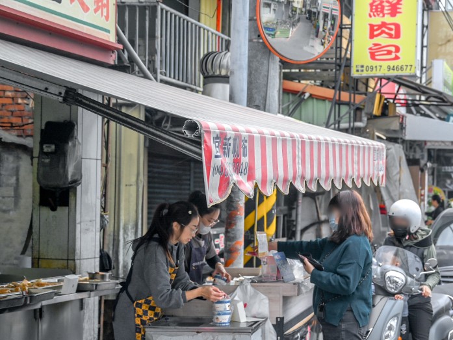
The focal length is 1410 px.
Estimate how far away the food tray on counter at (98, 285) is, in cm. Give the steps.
Edge pixels: (77, 286), (120, 285)
Real span ≈ 40.8 cm
Span in pixels = √((120 − 77)² + (286 − 285)²) = 43 px
Depth = focal length × real span ÷ span in pixels = 1410 × 40.8 ÷ 43 = 1337.9 cm
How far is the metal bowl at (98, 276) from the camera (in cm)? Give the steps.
Edge pixels: (88, 275), (111, 277)
Real span ≈ 23.6 cm
Span in pixels = √((111 − 88)² + (277 − 275)²) = 23 px
Depth = focal length × real span ÷ span in pixels = 1410 × 23.6 ÷ 23 = 1446.8 cm
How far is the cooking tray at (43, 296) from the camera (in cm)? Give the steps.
Edge pixels: (27, 294), (55, 294)
Real span ≈ 24.3 cm
Span in pixels = 55 − 27 = 28 px
Depth = focal length × real span ÷ span in pixels = 1410 × 24.3 ÷ 28 = 1223.7 cm
